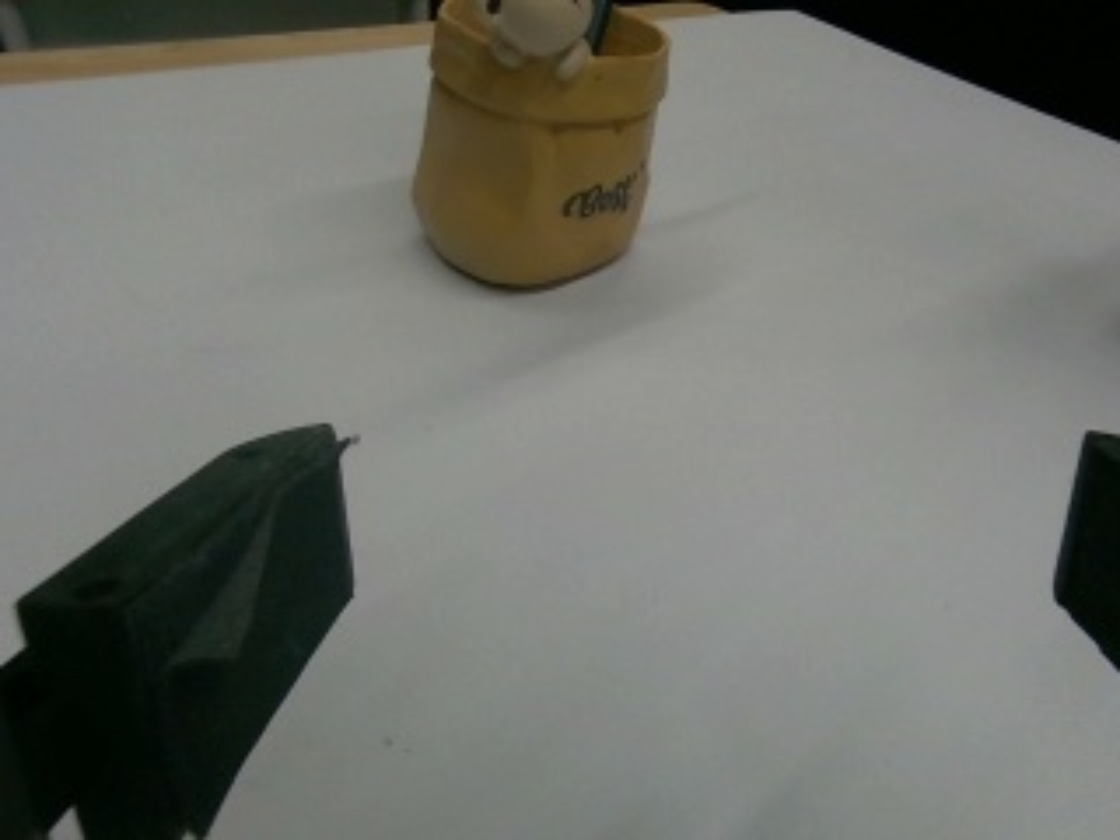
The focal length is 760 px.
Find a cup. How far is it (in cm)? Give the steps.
Position in the image: (533, 176)
Opposite edges: (424, 126), (650, 156)
Apparent size = √((650 − 424)² + (156 − 126)²) = 228 px
True size ≈ 7.5 cm
Distance from the camera = focal length × true size / apparent size = 760 × 7.5 / 228 = 25.0 cm
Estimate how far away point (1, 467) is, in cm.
17.7
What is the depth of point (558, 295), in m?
0.268
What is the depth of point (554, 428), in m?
0.218
